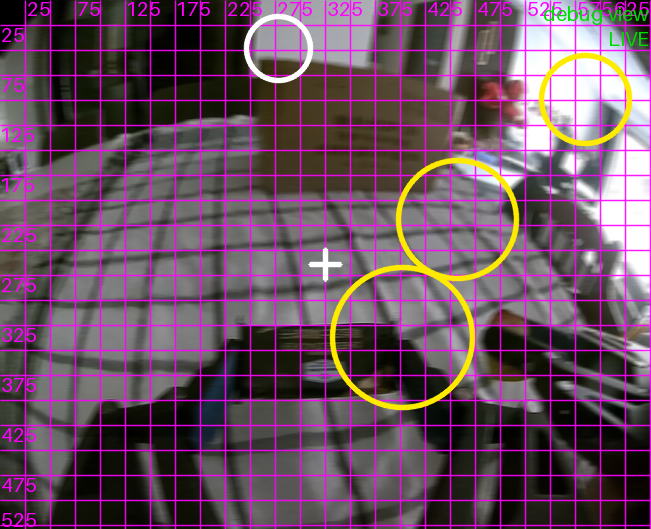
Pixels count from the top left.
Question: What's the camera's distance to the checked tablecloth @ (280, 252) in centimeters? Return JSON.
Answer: {"estimate_cm": 21.1}

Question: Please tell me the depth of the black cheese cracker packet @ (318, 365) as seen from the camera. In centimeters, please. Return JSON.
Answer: {"estimate_cm": 10.8}

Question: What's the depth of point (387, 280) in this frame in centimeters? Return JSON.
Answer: {"estimate_cm": 20.3}

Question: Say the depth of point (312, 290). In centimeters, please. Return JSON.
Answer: {"estimate_cm": 18.7}

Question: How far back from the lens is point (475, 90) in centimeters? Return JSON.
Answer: {"estimate_cm": 174.0}

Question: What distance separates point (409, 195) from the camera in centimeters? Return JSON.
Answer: {"estimate_cm": 31.8}

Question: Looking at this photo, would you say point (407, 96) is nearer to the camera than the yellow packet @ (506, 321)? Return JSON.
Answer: {"estimate": false}

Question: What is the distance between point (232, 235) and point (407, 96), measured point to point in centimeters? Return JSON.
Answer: {"estimate_cm": 22.9}

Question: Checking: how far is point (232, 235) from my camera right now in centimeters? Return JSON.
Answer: {"estimate_cm": 21.9}

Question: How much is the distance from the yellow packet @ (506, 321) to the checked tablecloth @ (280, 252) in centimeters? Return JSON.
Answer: {"estimate_cm": 17.6}

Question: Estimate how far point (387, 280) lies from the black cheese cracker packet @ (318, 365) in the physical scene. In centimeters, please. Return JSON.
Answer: {"estimate_cm": 11.4}

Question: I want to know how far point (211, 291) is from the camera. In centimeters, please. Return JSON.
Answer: {"estimate_cm": 17.3}

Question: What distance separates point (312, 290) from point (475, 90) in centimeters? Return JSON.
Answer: {"estimate_cm": 273.4}

